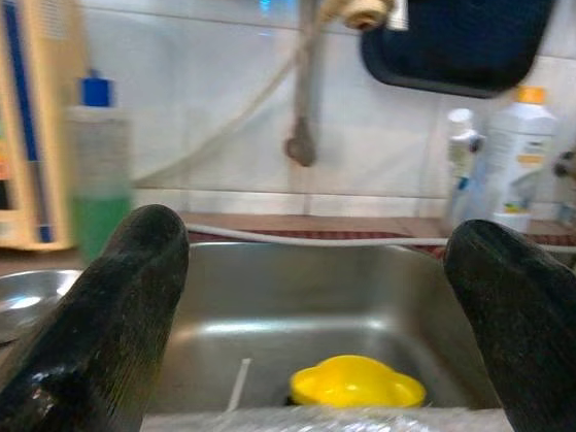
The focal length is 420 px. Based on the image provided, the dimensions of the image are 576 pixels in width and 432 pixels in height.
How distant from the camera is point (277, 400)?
1.683ft

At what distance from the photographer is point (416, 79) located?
59.9cm

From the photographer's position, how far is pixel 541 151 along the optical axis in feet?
2.013

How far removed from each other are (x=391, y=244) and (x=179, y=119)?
0.356 meters

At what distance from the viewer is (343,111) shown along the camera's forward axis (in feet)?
2.054

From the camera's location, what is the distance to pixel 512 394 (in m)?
0.078

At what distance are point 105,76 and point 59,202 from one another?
218 mm

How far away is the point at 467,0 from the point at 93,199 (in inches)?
20.89

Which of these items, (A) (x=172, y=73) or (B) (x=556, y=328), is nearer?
(B) (x=556, y=328)

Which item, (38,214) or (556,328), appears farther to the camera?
(38,214)

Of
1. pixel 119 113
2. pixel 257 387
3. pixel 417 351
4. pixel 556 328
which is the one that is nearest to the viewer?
pixel 556 328

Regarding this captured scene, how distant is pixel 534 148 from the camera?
1.998 feet

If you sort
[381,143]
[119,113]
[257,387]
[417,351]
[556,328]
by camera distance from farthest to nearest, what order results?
[381,143] → [417,351] → [257,387] → [119,113] → [556,328]

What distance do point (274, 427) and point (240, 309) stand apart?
14.21 inches

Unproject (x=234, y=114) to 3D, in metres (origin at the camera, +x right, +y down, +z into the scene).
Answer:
(-0.079, -0.147, 0.601)

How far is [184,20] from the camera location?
55.3cm

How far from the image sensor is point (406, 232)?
0.641m

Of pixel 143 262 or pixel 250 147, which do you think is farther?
pixel 250 147

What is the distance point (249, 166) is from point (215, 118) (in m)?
0.087

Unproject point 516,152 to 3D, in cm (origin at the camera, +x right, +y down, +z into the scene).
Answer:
(33.9, -9.5, 60.8)

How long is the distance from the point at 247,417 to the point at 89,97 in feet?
1.092

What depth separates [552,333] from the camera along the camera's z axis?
0.067 metres

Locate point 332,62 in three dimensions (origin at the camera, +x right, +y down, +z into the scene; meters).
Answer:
(0.064, -0.223, 0.597)
